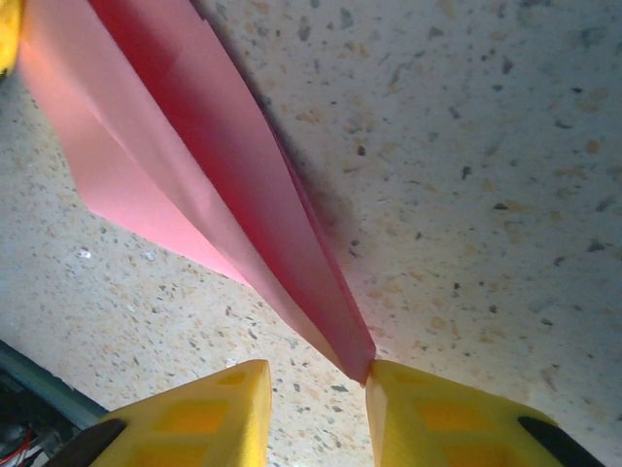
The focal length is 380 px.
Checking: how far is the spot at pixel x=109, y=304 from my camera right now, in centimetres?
18.4
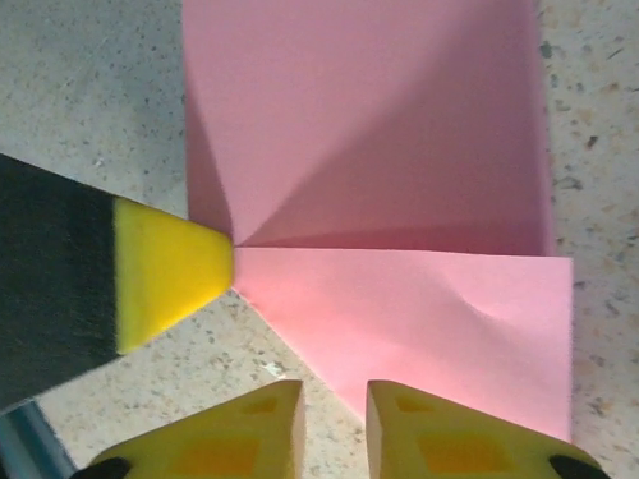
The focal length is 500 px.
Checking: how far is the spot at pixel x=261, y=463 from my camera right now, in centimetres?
6.5
